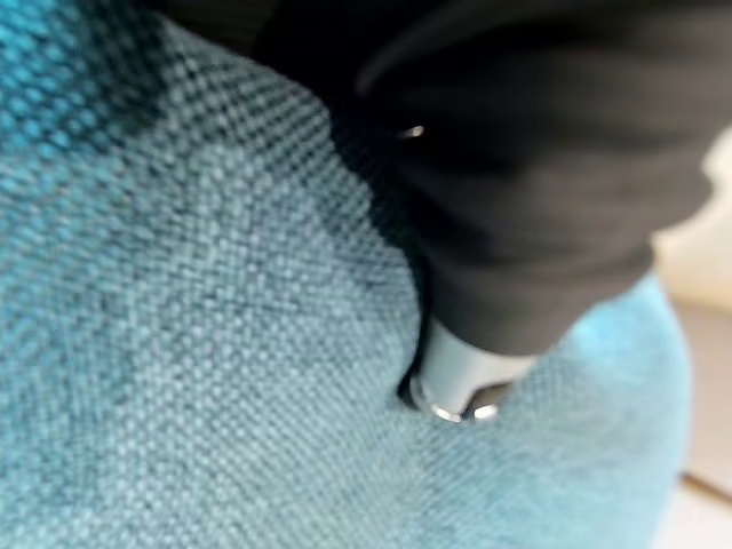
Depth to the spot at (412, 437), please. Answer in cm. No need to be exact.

That's 9 centimetres.

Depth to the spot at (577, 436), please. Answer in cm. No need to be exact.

That's 11 centimetres.

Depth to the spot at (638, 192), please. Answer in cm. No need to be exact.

That's 5 centimetres.

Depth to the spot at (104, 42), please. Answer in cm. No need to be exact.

That's 5 centimetres.

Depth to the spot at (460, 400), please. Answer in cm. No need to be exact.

That's 9 centimetres.

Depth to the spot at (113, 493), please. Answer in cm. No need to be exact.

That's 6 centimetres.

